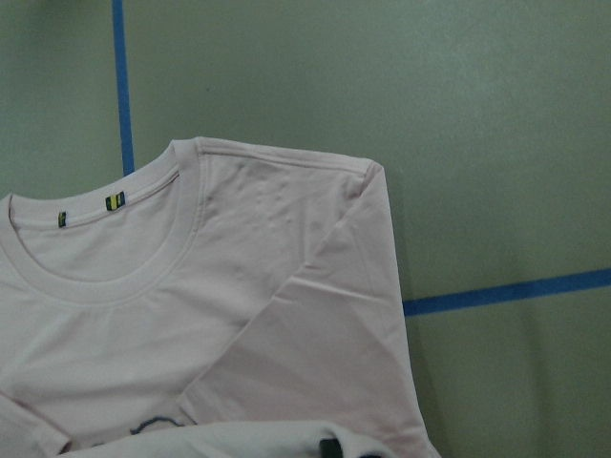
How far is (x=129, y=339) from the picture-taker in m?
0.322

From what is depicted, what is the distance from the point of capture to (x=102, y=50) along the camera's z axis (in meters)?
0.375

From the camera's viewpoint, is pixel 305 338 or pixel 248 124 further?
pixel 248 124

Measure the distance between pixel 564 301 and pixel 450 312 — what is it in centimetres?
6.6

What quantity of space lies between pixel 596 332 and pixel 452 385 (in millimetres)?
88

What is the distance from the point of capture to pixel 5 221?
0.367 metres

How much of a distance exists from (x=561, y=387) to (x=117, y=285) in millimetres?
303

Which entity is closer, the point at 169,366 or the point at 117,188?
the point at 169,366

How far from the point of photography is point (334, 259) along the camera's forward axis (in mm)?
295

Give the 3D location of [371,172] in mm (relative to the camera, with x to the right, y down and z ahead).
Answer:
(44, -38, 299)

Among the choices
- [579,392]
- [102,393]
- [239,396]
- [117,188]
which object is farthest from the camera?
[117,188]

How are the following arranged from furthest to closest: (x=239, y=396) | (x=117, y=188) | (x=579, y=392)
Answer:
(x=117, y=188), (x=239, y=396), (x=579, y=392)

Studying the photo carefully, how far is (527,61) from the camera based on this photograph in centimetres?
29.1

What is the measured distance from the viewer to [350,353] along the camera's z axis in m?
0.283

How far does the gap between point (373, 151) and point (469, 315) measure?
125mm

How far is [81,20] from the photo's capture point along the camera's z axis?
0.386 metres

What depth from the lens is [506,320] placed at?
0.877 ft

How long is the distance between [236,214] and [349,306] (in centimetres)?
10.5

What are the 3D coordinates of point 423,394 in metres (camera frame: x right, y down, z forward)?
(0.072, 0.103, 0.271)

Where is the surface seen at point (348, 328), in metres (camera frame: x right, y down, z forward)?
(0.027, 0.065, 0.285)

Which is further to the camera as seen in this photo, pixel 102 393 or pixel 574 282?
pixel 102 393

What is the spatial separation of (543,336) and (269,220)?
0.187m

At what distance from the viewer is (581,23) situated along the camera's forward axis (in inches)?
11.30
